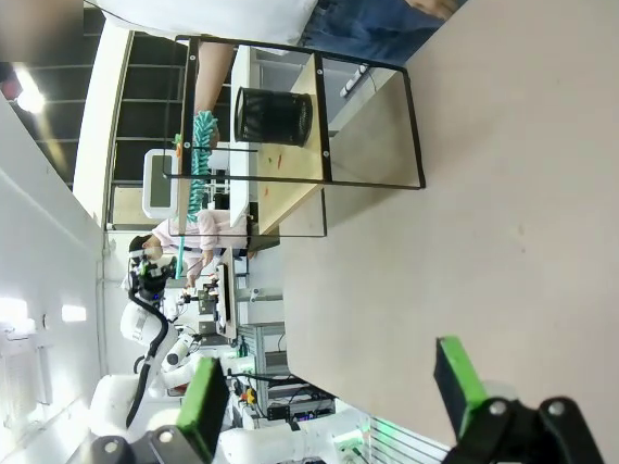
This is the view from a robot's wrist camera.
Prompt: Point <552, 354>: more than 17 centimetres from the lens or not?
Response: yes

